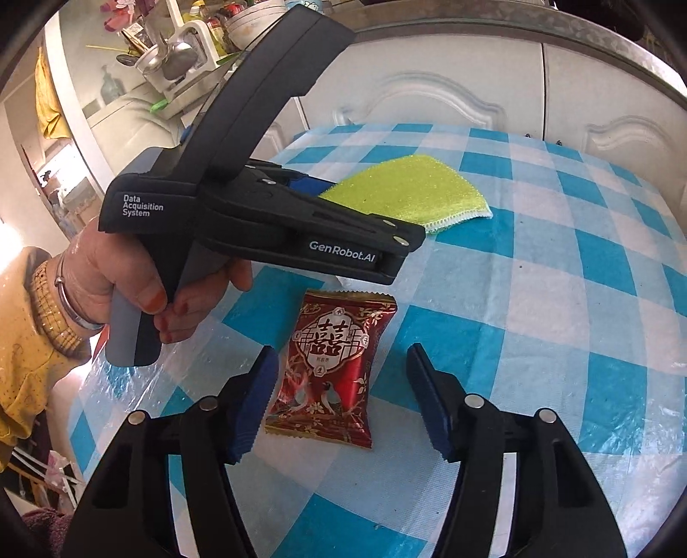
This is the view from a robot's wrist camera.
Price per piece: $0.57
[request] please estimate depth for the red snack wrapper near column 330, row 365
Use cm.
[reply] 11.4
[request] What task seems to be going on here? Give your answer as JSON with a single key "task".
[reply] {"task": "picking up or handling the small red packet on the table with grippers"}
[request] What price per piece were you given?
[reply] The price per piece is $0.57.
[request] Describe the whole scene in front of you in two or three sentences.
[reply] A table covered with a blue and white checked cloth stands in front of white cabinets, with a red packet and a yellow-green cloth on it. A hand in a yellow sleeve holds a black gripper device over the table from the left. Bowls and other kitchen items are visible in the background at the upper left.
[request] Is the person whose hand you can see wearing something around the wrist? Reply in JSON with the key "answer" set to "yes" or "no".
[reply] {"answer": "yes"}
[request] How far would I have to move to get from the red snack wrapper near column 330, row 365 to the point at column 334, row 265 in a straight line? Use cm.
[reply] 4.6
